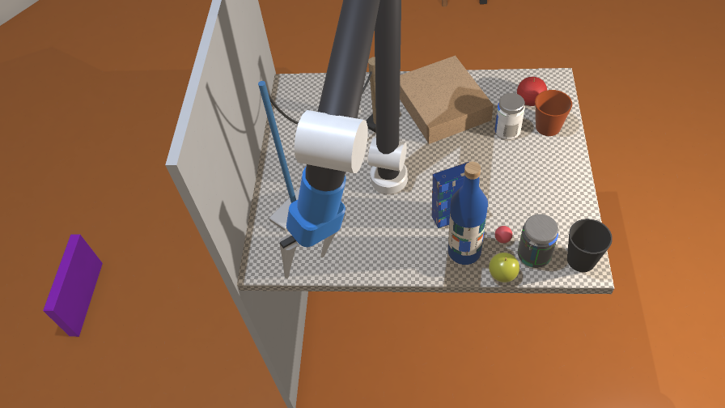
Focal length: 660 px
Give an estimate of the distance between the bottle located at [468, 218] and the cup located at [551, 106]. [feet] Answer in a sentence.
Measured in 3D, the distance from the bottle located at [468, 218] to the cup located at [551, 106] is 1.7 ft.

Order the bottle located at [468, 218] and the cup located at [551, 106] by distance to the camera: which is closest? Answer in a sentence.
Of the bottle located at [468, 218] and the cup located at [551, 106], the camera is closer to the bottle.

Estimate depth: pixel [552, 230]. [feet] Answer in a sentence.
From where the picture was taken, pixel [552, 230] is about 4.5 ft away.

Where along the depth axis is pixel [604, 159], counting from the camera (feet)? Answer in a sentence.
From the viewpoint of this photo, pixel [604, 159] is 8.8 ft away.

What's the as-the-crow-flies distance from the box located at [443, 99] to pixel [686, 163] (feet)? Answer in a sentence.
Between the box located at [443, 99] and pixel [686, 163], the distance is 4.8 ft.

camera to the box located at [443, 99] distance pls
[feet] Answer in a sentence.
In this image, the depth of the box located at [443, 99] is roughly 5.6 ft.

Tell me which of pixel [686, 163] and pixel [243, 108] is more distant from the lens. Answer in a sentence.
Of the pair pixel [686, 163] and pixel [243, 108], the one farther out is pixel [686, 163].

